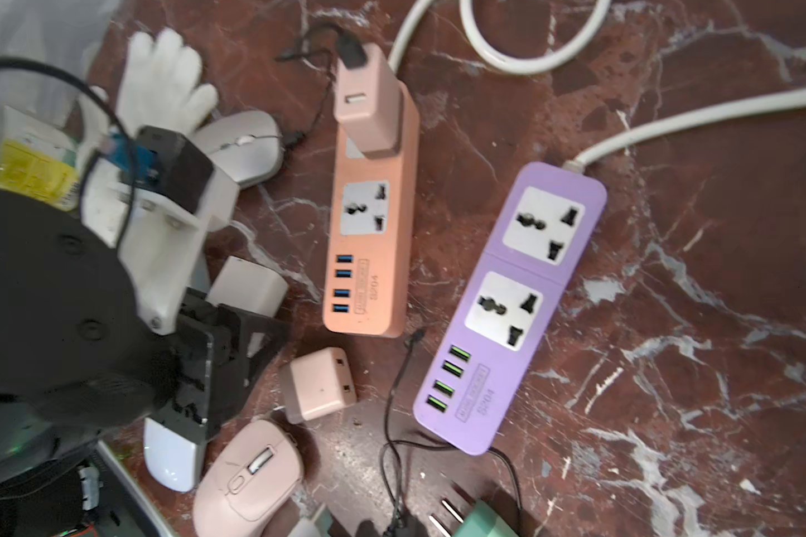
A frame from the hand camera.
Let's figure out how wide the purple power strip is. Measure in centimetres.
4.9
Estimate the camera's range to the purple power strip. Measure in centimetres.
21.4
